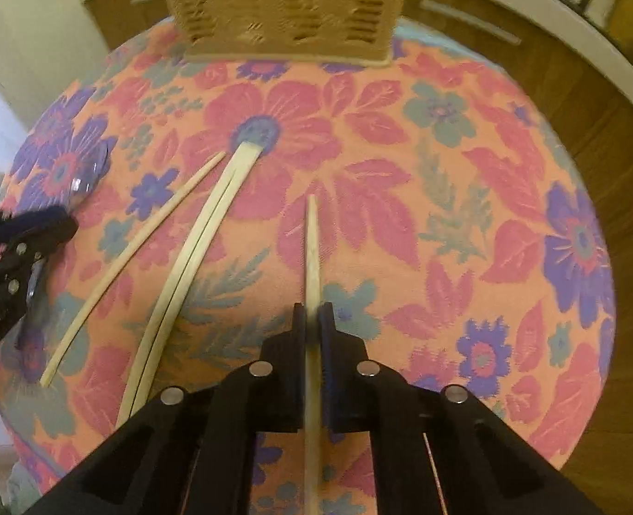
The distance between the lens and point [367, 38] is 16.6 centimetres.
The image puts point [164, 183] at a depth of 15.1 centimetres.
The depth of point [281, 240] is 14.3 centimetres.
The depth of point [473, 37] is 25.3 centimetres.
